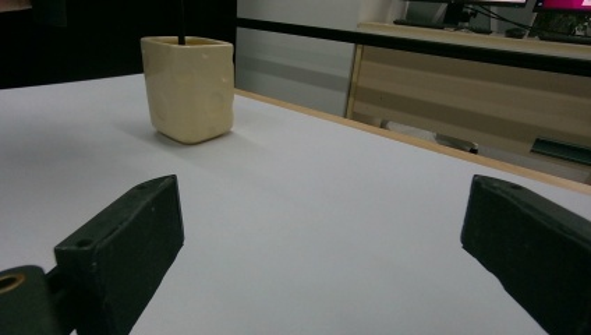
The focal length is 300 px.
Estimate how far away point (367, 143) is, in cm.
40.8
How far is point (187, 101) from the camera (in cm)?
32.4
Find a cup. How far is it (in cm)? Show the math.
Location: (188, 87)
Opposite edges: (147, 90), (233, 90)
Span in pixels = 233 − 147 = 86 px
Physical span ≈ 9.7 cm
Distance = focal length × physical span ÷ span in pixels = 300 × 9.7 ÷ 86 = 33.8 cm
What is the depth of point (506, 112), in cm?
120.4
